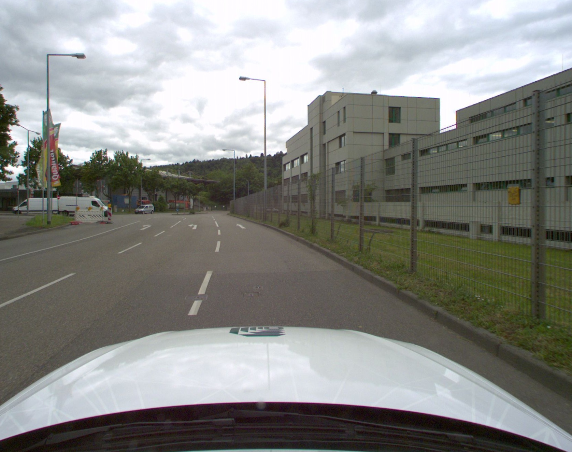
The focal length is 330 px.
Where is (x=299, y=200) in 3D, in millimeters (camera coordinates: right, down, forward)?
(570, -1257, 16173)

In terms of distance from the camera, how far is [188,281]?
6526 mm

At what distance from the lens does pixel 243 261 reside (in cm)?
880

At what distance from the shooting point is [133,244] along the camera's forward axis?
41.3 ft

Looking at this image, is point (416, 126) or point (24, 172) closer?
point (416, 126)

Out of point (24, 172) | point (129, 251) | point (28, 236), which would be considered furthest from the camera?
point (24, 172)

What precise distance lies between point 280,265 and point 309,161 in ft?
167

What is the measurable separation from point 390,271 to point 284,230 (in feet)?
35.2

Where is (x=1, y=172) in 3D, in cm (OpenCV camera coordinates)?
(-2730, -498, 2877)

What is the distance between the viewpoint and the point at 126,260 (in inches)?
354

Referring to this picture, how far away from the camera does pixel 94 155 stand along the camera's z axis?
5902 centimetres

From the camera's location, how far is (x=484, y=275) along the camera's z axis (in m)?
9.40

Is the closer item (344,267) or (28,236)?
(344,267)

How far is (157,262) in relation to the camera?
8843 mm

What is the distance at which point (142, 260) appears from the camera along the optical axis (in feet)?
29.1

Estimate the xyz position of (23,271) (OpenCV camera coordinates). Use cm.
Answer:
(-634, 108, 743)

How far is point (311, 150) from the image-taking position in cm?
5716

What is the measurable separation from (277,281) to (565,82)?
4918 millimetres

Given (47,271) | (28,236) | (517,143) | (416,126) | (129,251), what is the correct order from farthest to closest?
(416,126)
(517,143)
(28,236)
(129,251)
(47,271)

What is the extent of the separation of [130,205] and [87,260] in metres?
61.0

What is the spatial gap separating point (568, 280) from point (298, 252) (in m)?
6.81

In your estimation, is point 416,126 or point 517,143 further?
point 416,126

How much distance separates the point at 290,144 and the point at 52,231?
5909 centimetres
